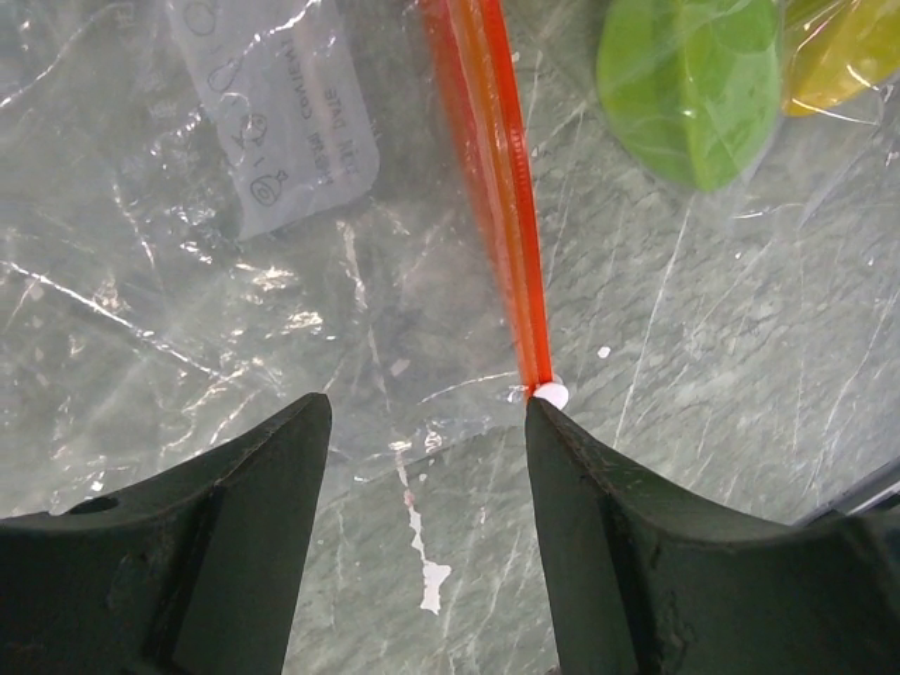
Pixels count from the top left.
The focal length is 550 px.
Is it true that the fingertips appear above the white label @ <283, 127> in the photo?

No.

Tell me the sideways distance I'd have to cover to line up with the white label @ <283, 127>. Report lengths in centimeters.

Left 5.8 centimeters.

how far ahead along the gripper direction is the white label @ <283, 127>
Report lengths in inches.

~3.6 inches.

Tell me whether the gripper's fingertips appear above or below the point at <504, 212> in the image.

Below.

